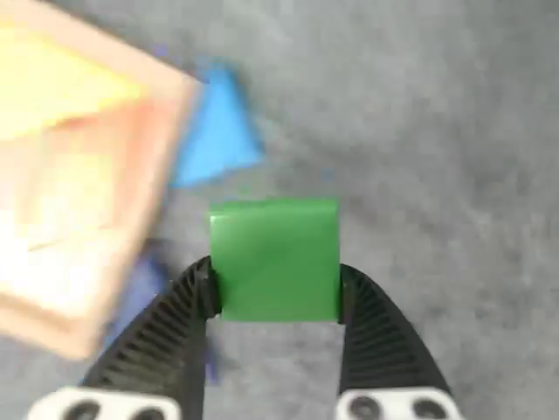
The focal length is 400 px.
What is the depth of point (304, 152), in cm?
14.9
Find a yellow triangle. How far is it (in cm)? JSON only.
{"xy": [49, 87], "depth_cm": 13.1}
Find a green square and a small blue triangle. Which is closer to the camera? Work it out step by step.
Green square: at (274, 247), depth ≈ 11.6 cm
Small blue triangle: at (220, 143), depth ≈ 13.9 cm
Compare the depths: 11.6 < 13.9
Closer: green square
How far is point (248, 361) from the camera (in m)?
0.17
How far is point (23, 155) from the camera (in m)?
0.14
